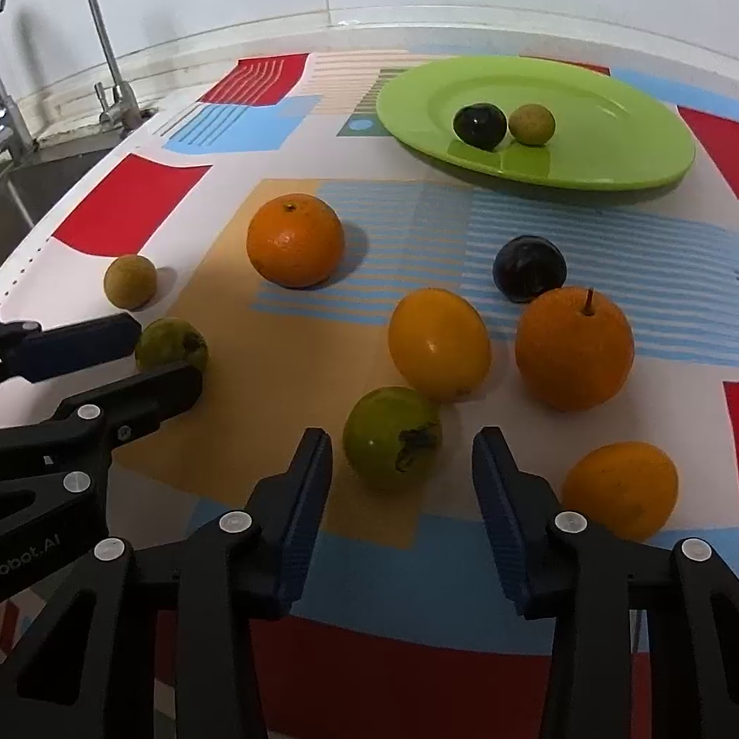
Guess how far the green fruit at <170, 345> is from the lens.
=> approx. 14 centimeters
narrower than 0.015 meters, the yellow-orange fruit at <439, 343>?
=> nope
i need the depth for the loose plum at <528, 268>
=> approx. 16 centimeters
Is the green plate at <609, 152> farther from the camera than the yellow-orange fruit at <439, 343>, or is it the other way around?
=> the green plate
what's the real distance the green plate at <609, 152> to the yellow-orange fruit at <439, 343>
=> approx. 19 centimeters
